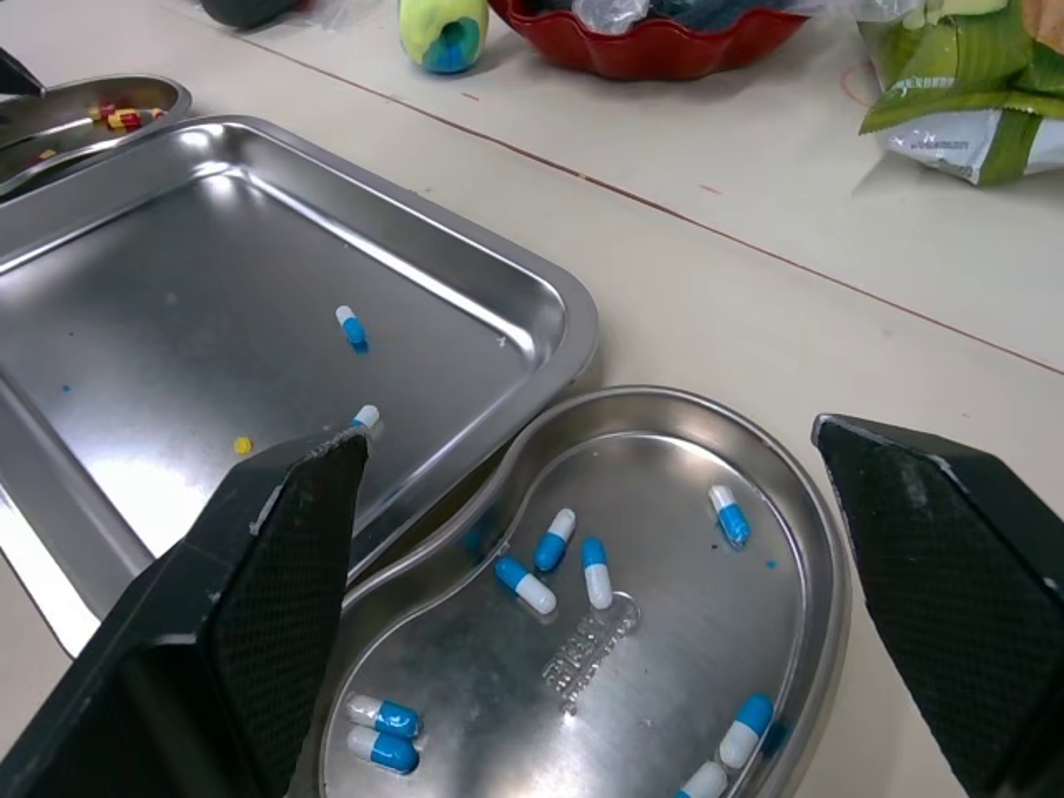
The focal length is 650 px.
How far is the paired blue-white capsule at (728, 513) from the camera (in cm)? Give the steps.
Physical span ~ 2.1 cm
Endpoints: (715, 485), (744, 545)
Span in the image = sqrt((744 - 715)**2 + (545 - 485)**2) = 67 px
Depth = focal length * physical span / span in the image = 650 * 2.1 / 67 = 20.4 cm
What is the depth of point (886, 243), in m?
0.30
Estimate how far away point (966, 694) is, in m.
0.07
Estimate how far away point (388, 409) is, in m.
0.25
